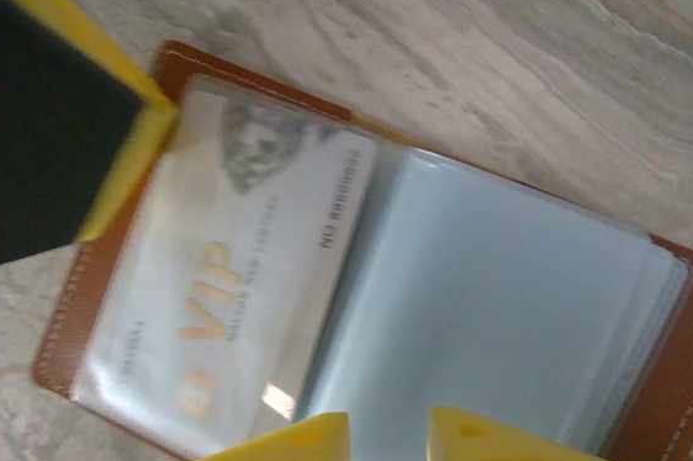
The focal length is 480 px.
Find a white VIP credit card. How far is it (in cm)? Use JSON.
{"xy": [205, 335], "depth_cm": 12.5}
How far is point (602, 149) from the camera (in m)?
0.116
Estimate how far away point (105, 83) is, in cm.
8.4
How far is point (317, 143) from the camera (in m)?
0.121
